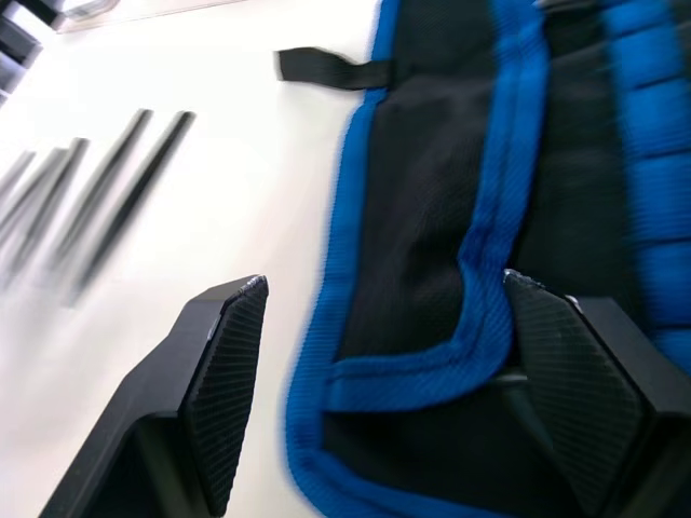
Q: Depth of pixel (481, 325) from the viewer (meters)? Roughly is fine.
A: Somewhere near 0.10 m.
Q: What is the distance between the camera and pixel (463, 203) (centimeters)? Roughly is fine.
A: Maybe 12 cm.
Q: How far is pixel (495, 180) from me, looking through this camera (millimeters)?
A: Somewhere near 116 mm.
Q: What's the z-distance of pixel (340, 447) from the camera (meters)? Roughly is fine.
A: Estimated at 0.10 m.
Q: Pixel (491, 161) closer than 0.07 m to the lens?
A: no
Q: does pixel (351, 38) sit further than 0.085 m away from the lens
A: yes
